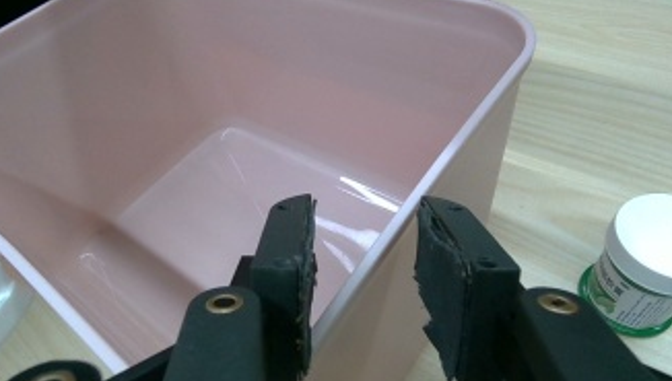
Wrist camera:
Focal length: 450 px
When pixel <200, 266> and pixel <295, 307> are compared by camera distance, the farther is pixel <200, 266>.
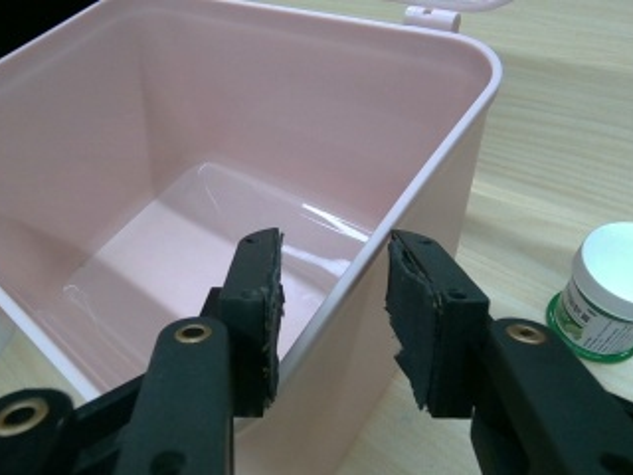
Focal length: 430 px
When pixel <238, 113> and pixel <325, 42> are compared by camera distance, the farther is pixel <238, 113>.
